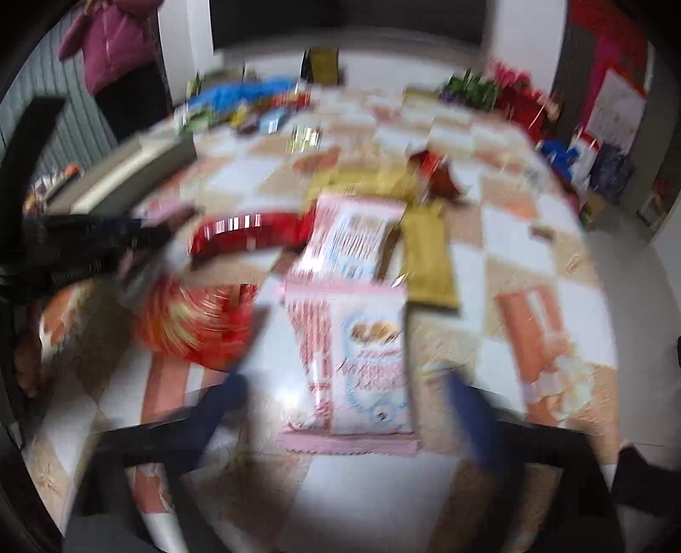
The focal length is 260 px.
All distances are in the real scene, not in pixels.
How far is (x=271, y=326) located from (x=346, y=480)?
0.083m

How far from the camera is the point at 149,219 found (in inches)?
7.37

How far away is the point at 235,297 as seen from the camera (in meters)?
0.120

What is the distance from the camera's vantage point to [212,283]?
0.146 metres

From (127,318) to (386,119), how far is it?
0.380 m

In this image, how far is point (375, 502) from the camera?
8.1 cm

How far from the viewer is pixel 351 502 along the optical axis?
8.2 cm

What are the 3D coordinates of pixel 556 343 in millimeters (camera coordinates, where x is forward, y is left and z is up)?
(119, -130, -32)

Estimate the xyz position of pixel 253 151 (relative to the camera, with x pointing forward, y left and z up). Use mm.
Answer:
(250, 99, 155)

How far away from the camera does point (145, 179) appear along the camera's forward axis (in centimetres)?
20.3

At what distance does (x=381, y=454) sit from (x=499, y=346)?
0.083 metres

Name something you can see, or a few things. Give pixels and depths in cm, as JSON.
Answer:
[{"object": "cranberry snack bag", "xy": [362, 362], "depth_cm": 10.3}]

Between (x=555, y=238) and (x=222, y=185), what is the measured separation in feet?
0.999

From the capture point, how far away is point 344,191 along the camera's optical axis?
170 millimetres

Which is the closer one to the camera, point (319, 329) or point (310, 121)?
point (319, 329)

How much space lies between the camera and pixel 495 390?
0.108 metres

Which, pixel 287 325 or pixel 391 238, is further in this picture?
pixel 391 238

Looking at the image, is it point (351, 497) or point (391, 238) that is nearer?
point (351, 497)
